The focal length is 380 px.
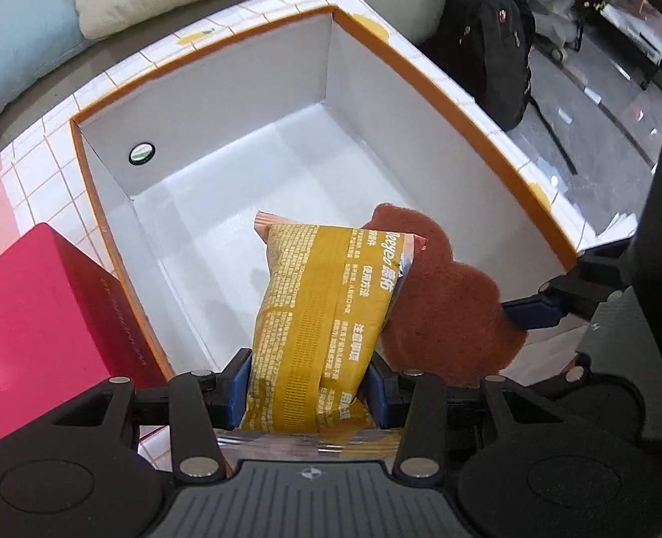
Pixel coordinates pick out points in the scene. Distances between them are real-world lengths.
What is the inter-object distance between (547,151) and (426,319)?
92.9 centimetres

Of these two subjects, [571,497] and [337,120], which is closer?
[571,497]

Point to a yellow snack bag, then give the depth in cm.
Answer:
(323,314), 13.0 cm

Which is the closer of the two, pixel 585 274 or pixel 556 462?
pixel 556 462

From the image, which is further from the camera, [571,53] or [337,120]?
[571,53]

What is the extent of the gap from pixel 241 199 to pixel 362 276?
18.6 centimetres

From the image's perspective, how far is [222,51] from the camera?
0.710ft

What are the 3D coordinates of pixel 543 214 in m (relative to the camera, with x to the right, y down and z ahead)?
(0.123, -0.031, 0.190)

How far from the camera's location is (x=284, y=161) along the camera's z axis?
0.308 metres

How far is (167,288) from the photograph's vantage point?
25.7 cm

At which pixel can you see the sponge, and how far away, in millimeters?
(450, 304), 191 millimeters

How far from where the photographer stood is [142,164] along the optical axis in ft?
0.852

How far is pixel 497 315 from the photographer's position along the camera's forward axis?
191mm

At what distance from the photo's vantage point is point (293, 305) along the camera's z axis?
13.2cm

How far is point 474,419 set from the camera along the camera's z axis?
8.8 centimetres

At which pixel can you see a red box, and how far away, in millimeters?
(23, 325), 138 millimeters

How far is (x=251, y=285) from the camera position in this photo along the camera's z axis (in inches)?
10.75

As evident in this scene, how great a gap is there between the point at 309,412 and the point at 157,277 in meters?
0.171

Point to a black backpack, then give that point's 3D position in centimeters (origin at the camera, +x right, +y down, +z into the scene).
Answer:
[484, 33], at (30.7, -45.6, 58.2)

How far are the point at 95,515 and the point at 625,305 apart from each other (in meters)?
0.159

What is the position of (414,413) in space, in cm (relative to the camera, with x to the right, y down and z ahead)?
(1.9, 3.3, 8.0)
